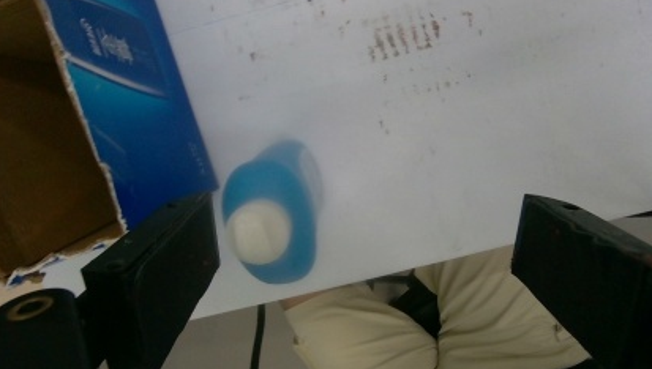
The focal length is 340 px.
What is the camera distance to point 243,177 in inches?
7.80

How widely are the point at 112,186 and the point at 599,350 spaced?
0.735 ft

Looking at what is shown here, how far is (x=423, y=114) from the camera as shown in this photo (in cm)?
34.8

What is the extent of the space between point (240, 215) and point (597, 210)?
39.1 cm

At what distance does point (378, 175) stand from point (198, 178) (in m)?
0.18

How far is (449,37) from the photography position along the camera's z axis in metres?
0.33

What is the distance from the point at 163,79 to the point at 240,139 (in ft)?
0.29

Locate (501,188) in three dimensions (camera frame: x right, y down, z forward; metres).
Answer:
(0.187, 0.004, 0.362)

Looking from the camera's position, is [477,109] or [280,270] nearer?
[280,270]

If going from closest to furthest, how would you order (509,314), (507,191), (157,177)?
1. (157,177)
2. (507,191)
3. (509,314)

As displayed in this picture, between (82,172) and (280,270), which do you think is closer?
(280,270)

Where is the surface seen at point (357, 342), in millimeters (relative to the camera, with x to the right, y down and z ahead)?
(49, 247, 530)

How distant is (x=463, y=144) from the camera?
353 millimetres

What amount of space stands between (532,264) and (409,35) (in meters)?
0.30

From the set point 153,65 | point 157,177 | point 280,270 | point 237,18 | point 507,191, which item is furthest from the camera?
point 507,191

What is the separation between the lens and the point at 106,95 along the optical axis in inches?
8.45

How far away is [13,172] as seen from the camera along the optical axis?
243 mm

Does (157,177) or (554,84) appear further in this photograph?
(554,84)

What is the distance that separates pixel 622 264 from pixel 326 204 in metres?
0.31

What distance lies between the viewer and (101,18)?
233 mm

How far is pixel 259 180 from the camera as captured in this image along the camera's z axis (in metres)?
0.19

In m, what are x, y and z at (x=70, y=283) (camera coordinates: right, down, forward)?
(-0.280, 0.108, 0.375)

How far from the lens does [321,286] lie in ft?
1.26
